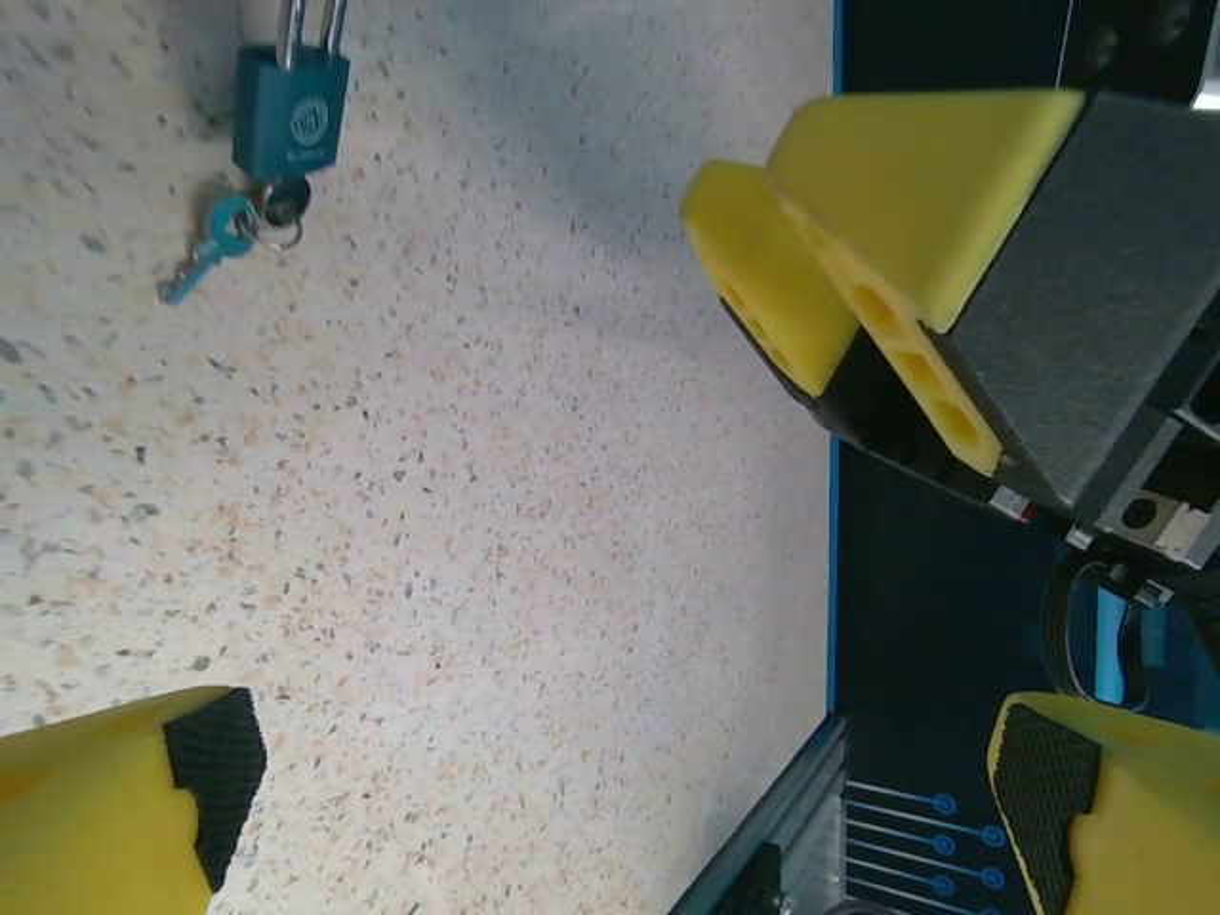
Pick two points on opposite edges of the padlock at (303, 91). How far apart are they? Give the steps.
Physical size ≈ 2.2 cm
Edges: (237, 88), (346, 93)
Apparent size = √((346 - 237)² + (93 - 88)²) = 109 px
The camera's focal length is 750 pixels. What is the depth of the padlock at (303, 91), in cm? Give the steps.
Depth = focal length × physical size / apparent size = 750 × 2.2 / 109 = 15.1 cm
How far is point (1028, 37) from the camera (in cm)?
60.5
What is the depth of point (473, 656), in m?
0.24
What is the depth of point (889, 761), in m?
0.67
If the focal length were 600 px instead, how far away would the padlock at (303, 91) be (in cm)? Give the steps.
Depth = focal length × physical size / apparent size = 600 × 2.2 / 109 = 12.1 cm
